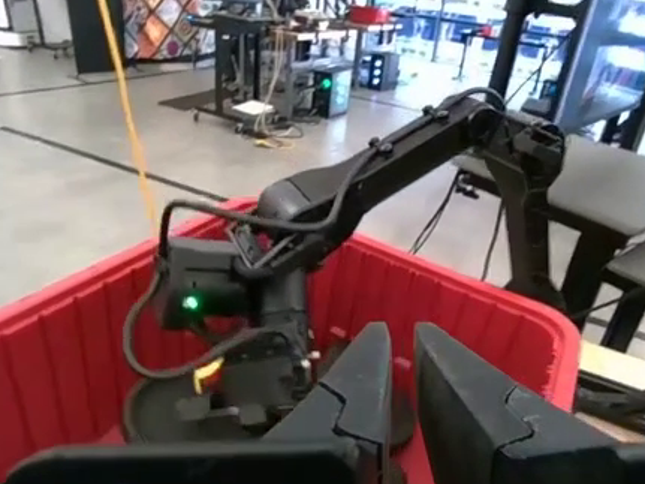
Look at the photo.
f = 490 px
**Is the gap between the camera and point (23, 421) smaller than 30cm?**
no

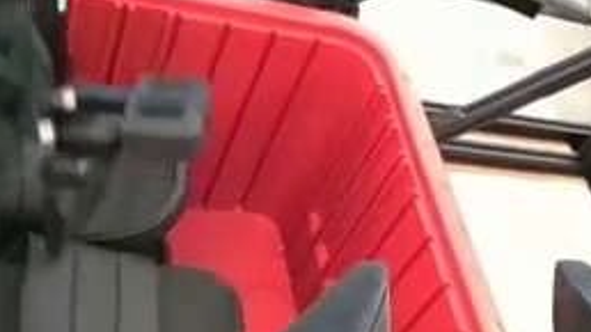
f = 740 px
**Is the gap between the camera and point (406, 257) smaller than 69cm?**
yes

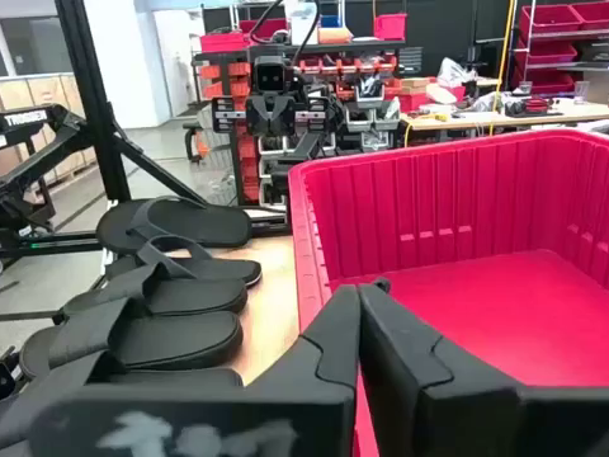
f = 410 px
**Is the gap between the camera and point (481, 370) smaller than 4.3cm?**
no

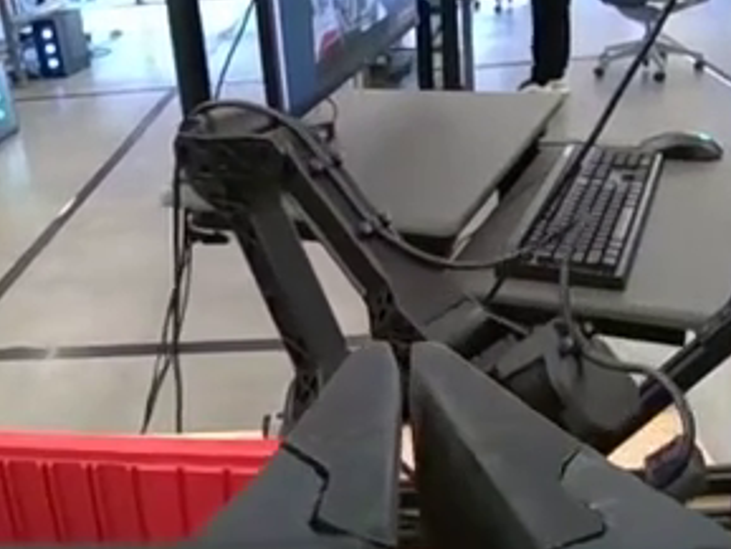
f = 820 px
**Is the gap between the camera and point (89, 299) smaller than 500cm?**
yes

